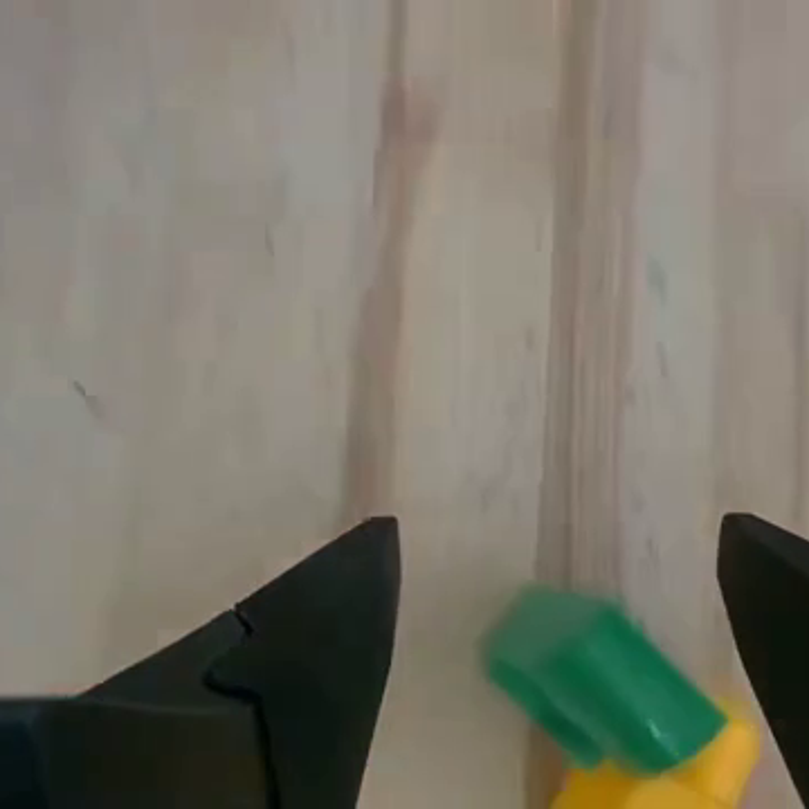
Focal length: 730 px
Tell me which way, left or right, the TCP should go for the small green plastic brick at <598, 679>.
right
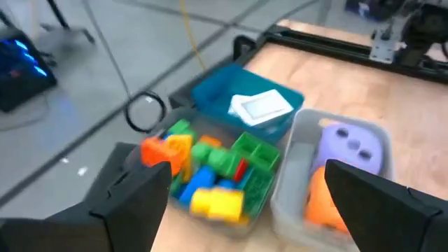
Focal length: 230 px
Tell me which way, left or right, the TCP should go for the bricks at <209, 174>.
left
